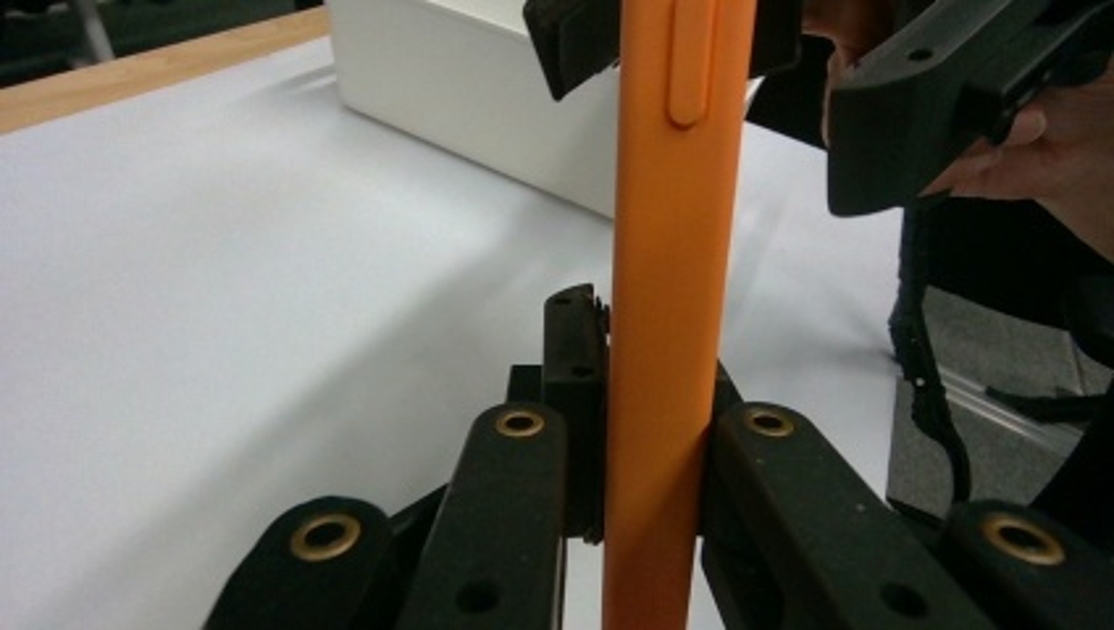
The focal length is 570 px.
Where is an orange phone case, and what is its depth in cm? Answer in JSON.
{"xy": [687, 35], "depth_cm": 5.9}
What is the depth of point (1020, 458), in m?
1.190
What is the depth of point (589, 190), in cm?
35.2
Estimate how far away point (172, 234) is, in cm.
29.1
